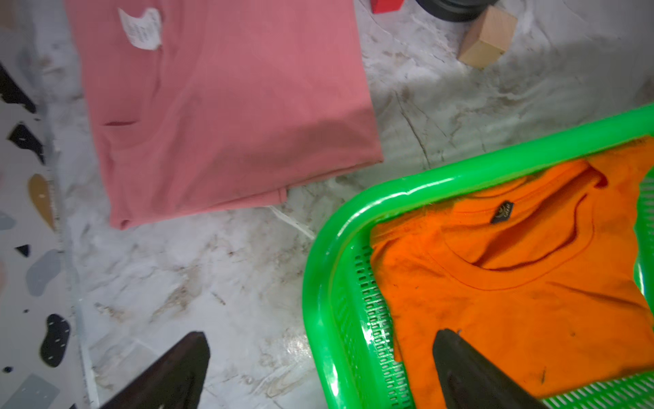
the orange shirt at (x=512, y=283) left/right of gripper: right
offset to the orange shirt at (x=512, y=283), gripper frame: right by 16.7 centimetres; down by 5.7 centimetres; forward by 9.1 centimetres
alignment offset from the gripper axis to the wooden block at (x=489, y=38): right by 14.6 centimetres; up by 12.4 centimetres
